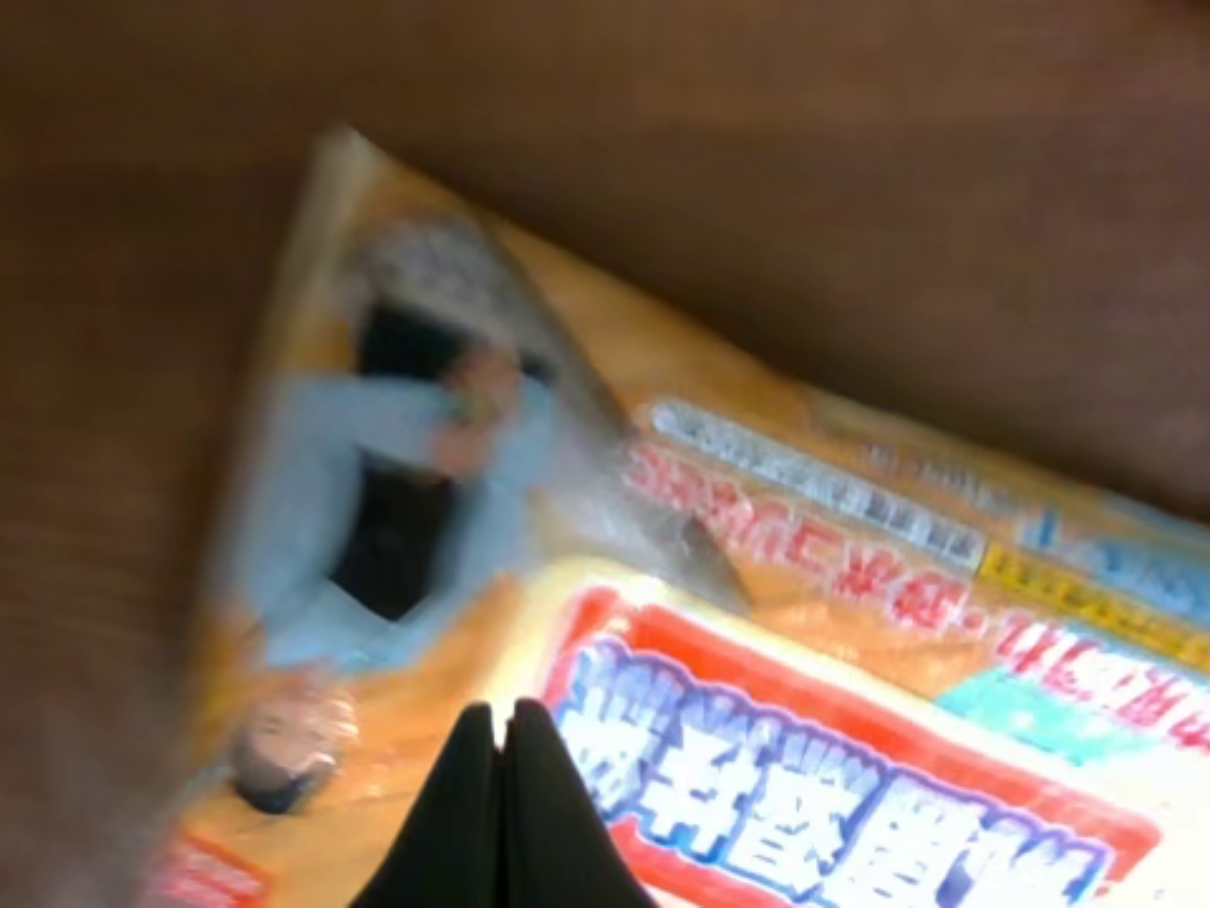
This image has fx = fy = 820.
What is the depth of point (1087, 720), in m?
0.131
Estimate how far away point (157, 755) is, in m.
0.175
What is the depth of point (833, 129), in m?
0.131
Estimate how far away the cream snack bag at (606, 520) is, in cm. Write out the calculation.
Actual span ≈ 16.6 cm
Edge pixels: (222, 519), (1180, 523)
Span in the image = sqrt((1180 - 222)^2 + (523 - 519)^2) = 958 px
Depth = focal length * actual span / span in the image = 820 * 16.6 / 958 = 14.2 cm
